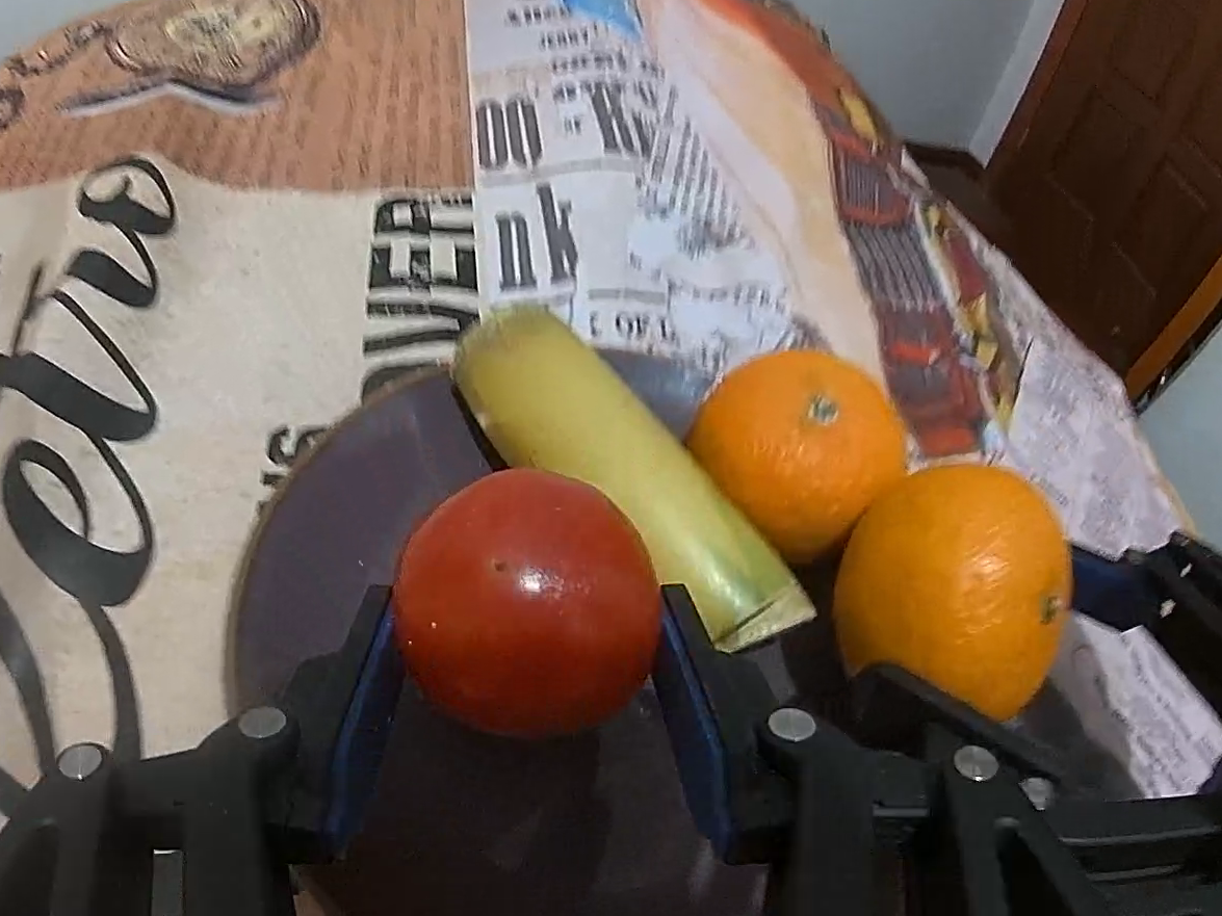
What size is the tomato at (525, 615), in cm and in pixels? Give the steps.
Actual size ≈ 4.6 cm
Edges: (525, 469), (525, 736)
Size in pixels = 736 - 469 = 267 px
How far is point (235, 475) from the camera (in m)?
0.177
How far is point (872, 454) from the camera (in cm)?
14.9
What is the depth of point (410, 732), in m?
0.131
